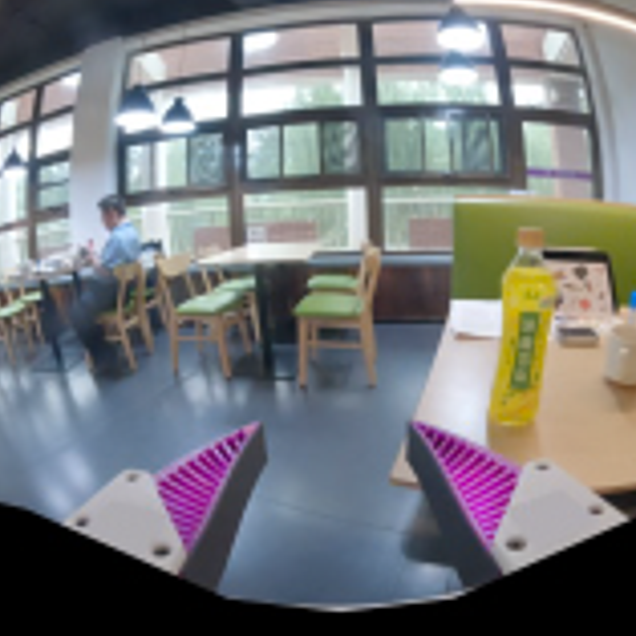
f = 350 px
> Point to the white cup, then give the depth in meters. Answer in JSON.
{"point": [629, 350], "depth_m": 0.34}
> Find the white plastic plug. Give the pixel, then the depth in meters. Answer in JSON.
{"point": null, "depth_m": null}
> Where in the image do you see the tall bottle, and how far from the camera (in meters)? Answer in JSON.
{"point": [524, 338], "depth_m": 0.32}
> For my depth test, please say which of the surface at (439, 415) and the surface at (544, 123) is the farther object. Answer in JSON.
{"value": "surface at (544, 123)"}
